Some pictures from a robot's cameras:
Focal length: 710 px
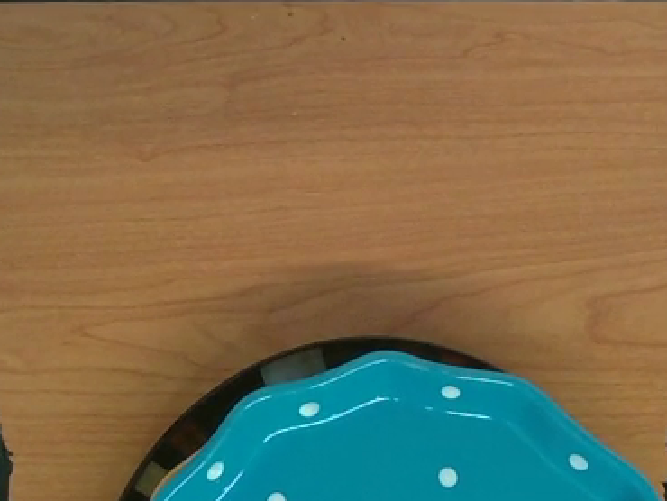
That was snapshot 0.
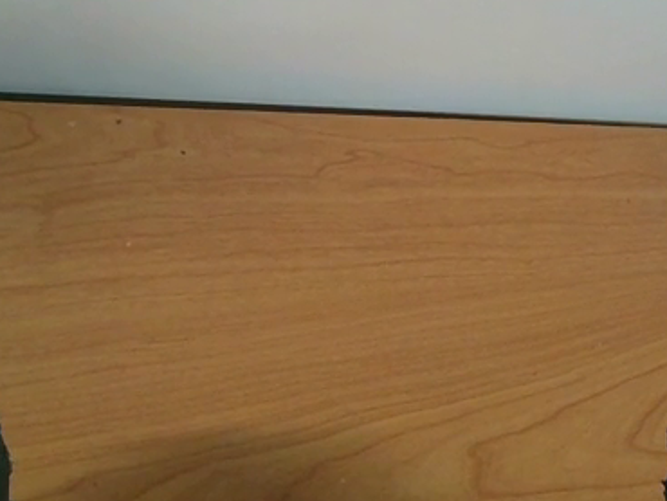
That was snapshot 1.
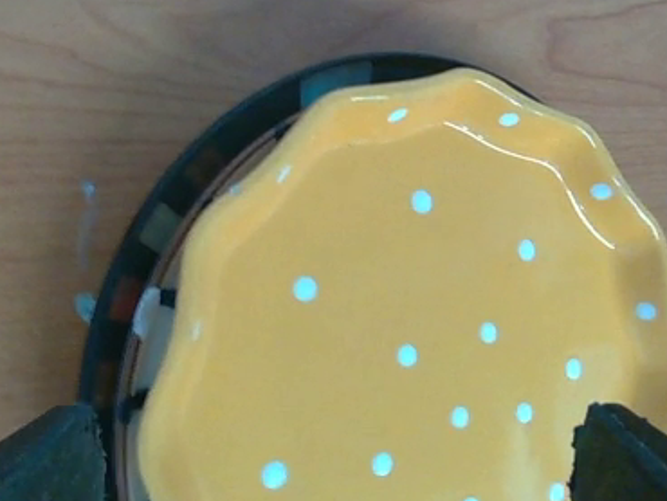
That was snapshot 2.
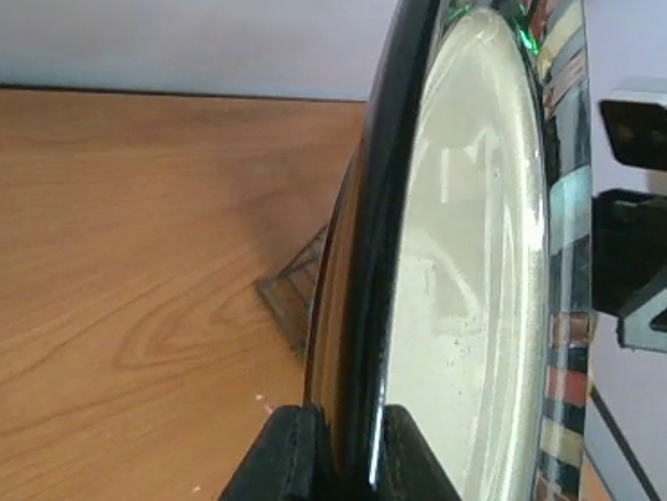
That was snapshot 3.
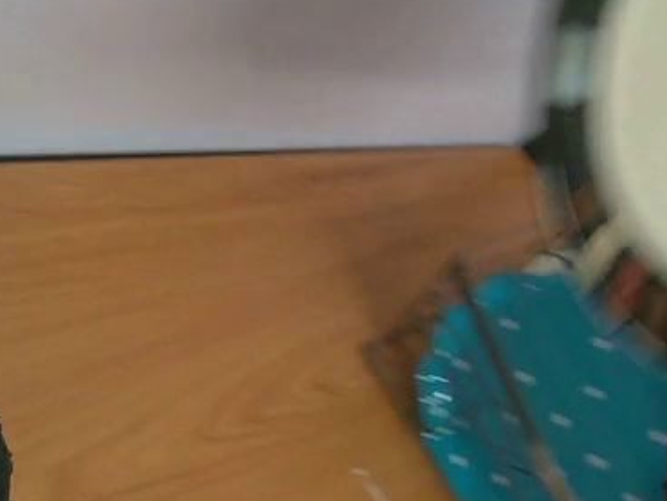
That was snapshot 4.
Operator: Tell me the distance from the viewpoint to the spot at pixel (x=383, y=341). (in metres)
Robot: 0.561
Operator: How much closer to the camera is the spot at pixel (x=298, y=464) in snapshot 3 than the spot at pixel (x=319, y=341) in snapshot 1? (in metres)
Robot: 0.251
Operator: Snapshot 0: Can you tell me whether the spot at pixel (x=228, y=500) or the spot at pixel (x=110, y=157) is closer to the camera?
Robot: spot at pixel (x=228, y=500)
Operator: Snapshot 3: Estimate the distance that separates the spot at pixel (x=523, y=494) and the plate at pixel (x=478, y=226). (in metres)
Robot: 0.085
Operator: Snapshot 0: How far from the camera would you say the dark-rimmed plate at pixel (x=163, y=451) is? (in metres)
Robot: 0.290
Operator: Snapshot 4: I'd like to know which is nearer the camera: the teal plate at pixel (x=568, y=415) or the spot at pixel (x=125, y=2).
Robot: spot at pixel (x=125, y=2)
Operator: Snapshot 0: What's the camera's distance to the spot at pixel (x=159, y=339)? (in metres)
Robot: 0.334
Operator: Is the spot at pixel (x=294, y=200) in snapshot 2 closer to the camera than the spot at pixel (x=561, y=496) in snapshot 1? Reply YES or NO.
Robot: YES
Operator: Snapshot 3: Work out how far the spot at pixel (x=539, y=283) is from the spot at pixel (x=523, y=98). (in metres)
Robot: 0.057
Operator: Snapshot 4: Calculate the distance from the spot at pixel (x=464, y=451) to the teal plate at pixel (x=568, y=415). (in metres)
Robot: 0.087
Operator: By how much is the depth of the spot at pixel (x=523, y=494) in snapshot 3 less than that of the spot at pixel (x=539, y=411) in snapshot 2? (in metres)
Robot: 0.032
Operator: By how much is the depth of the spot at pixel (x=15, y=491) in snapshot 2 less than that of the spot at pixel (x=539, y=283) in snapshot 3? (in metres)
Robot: 0.138
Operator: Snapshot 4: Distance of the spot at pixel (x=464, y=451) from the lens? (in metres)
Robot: 0.522
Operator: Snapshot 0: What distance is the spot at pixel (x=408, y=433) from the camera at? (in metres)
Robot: 0.270
